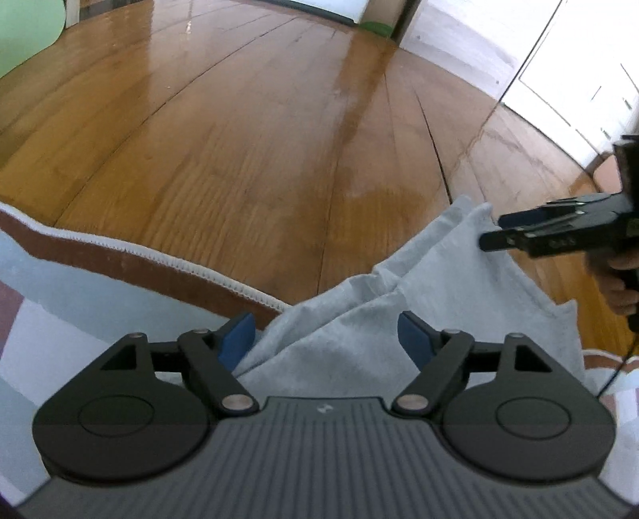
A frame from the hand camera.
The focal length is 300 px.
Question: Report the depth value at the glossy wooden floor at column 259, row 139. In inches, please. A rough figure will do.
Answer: About 11 in.

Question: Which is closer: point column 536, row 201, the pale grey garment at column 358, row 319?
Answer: Going with the pale grey garment at column 358, row 319.

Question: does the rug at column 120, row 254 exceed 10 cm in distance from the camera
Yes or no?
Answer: Yes

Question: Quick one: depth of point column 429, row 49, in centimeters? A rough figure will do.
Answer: Around 84 cm.

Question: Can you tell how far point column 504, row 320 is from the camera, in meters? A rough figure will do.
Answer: It's about 0.22 m away.

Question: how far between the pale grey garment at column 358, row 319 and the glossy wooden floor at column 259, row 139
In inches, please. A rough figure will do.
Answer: My estimate is 8 in.

